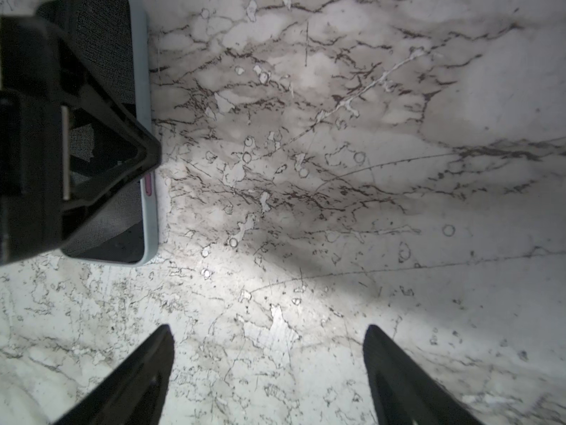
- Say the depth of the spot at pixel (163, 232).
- Around 147 millimetres
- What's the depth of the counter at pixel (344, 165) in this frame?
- Around 124 millimetres
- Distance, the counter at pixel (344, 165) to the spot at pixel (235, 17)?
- Around 94 millimetres
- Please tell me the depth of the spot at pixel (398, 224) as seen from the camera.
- Around 123 millimetres
